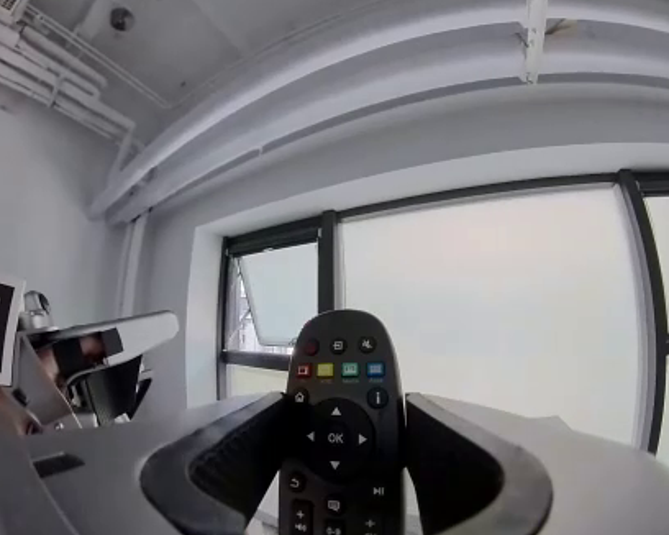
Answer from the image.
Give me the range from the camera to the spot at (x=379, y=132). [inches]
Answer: About 44 in.
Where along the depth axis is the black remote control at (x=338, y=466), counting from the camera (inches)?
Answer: Depth: 3 in.
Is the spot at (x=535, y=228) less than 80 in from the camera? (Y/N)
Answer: Y
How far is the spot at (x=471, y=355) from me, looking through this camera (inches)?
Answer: Approximately 41 in.
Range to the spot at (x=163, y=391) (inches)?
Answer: It's 58 in away.
